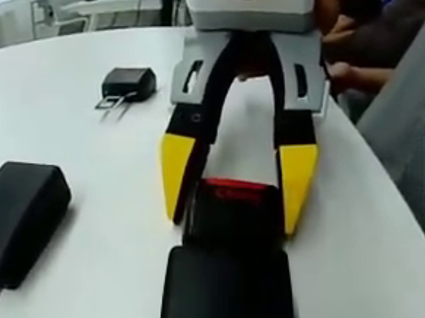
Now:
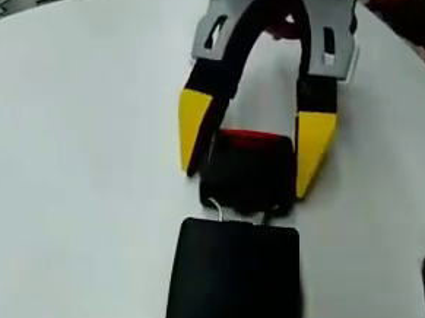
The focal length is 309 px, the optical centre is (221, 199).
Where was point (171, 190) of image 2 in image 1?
[30, 156]
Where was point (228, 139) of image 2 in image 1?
moved
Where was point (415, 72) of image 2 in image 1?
hidden
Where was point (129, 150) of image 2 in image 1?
[17, 136]
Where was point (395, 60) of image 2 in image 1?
hidden
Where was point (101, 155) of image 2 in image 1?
[0, 140]
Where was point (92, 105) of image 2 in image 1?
[9, 112]
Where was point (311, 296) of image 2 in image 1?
[86, 214]
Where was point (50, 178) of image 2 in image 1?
out of view
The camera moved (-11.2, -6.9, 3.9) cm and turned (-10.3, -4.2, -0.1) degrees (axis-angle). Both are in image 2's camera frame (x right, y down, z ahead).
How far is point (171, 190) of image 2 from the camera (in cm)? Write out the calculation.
In image 1: (30, 156)
Lens distortion: too large to triangulate
Estimated depth: about 17.8 cm
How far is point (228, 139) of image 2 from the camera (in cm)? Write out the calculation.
In image 1: it moved, so can't triangulate
Estimated depth: about 16.5 cm
